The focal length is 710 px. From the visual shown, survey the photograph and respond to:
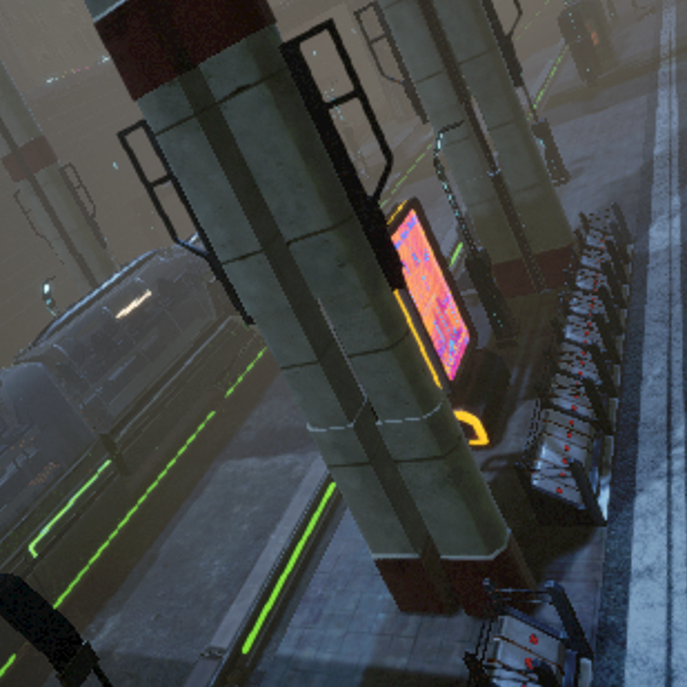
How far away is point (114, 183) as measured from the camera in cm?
4470

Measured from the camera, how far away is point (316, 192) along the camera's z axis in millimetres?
8781

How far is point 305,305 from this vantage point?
10.3m

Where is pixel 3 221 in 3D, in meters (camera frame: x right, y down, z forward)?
(-19.07, -6.83, 36.71)

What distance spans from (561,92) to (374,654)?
36307 mm

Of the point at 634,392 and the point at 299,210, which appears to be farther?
the point at 634,392

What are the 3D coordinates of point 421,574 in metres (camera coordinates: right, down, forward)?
(1.07, 3.49, 11.73)

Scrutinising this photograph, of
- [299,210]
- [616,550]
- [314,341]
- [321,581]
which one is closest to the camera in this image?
[299,210]

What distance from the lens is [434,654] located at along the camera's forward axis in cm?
1154

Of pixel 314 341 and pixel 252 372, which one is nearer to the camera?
pixel 314 341

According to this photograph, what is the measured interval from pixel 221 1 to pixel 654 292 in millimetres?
13709

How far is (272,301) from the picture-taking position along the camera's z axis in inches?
391

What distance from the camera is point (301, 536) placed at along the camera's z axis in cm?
1661

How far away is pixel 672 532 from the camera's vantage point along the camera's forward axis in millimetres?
11980

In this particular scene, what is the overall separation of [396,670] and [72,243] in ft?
65.3

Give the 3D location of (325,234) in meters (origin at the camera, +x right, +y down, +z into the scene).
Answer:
(-0.28, -1.41, 9.06)

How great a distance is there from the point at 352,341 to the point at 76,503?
11042 millimetres

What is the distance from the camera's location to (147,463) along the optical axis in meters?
21.9

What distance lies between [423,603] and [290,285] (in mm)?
5646

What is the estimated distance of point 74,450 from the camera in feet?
62.3

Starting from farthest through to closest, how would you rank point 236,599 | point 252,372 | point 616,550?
point 252,372 > point 236,599 > point 616,550

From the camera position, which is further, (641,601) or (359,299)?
(641,601)

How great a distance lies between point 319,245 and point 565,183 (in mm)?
20373
